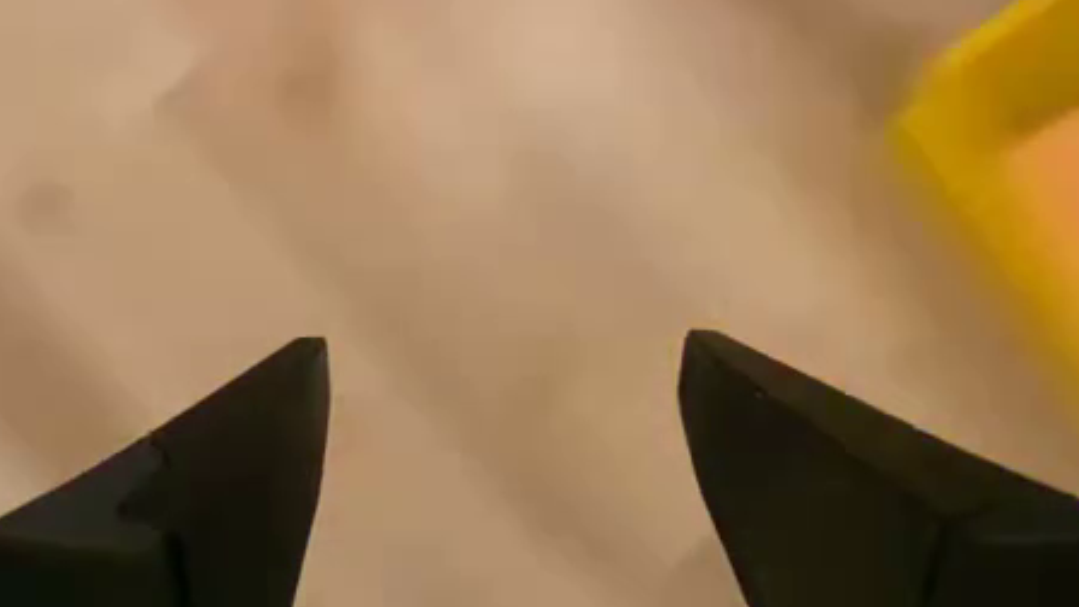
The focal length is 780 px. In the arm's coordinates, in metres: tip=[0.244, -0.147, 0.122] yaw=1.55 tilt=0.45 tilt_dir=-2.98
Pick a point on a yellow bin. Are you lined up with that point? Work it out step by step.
Yellow bin: at (1058, 208)
Where the gripper would land: (505, 336)
Offset right in the picture ~ 0.141 m
Offset up in the picture ~ 0.035 m
Picture right, in the arm's axes = (cos(yaw), sin(yaw)) = (cos(1.55), sin(1.55)) = (0.021, 1.000)
Picture up, in the arm's axes = (-sin(yaw), cos(yaw)) = (-1.000, 0.021)
Move = offset right * picture right + offset up * picture up = 0.141 * (0.021, 1.000) + 0.035 * (-1.000, 0.021) = (-0.032, 0.142) m
Target = tip + move = (0.244, -0.147) + (-0.032, 0.142) = (0.212, -0.005) m
Length of the move = sqrt((-0.032)**2 + 0.142**2) = 0.146 m
Lined up (within 0.02 m)? 0.146 >= 0.02, so no
